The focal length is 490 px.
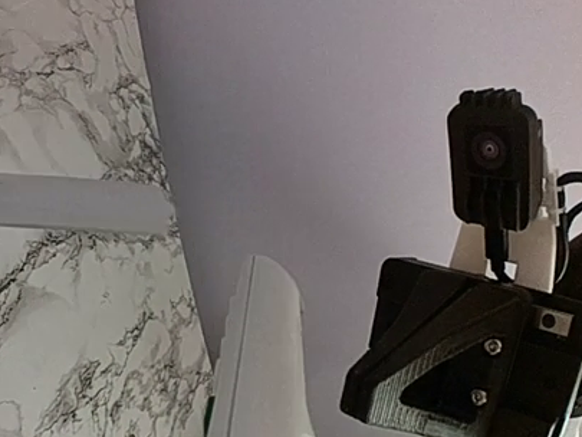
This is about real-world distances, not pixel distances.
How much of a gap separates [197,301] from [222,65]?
35.6 cm

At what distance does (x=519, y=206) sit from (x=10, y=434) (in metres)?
0.321

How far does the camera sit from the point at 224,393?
0.286 feet

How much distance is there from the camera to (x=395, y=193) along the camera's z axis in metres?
0.686

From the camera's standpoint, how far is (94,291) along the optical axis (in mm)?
415

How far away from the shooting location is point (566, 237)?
0.633ft

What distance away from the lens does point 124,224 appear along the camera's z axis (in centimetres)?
50.9

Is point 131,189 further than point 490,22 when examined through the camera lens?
No

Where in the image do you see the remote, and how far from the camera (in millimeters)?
(257, 383), 90 millimeters

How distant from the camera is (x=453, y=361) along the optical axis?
17.9 centimetres

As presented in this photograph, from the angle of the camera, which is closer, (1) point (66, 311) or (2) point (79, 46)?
(1) point (66, 311)

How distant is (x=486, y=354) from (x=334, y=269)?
1.750ft

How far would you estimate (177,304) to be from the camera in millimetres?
626

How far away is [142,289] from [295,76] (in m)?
0.365

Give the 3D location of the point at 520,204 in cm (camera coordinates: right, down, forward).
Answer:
(8.9, -0.6, 17.4)

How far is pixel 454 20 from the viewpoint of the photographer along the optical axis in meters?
0.651

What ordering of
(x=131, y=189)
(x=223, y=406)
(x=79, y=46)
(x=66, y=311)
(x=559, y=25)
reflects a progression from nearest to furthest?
(x=223, y=406)
(x=66, y=311)
(x=79, y=46)
(x=131, y=189)
(x=559, y=25)

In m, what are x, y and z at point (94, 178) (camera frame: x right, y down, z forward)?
(-0.195, -0.041, 0.455)
